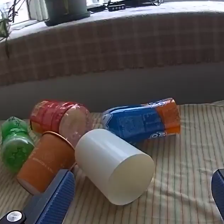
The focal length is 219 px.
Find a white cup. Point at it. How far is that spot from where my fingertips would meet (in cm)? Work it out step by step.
Where the fingertips would meet: at (145, 173), depth ≈ 12.9 cm
White cup: at (114, 167), depth ≈ 22.7 cm
Ahead = object depth − fingertip depth = 22.7 − 12.9 = 9.8 cm
Right of the fingertips ≈ -3.2 cm
Down from the fingertips ≈ 2.1 cm
Straight-line distance = √(ahead² + right² + down²) = √(9.8² + (-3.2)² + 2.1²) = 10.5 cm
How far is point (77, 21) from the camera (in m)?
0.54
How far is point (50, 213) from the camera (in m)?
0.08
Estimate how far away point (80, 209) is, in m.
0.26
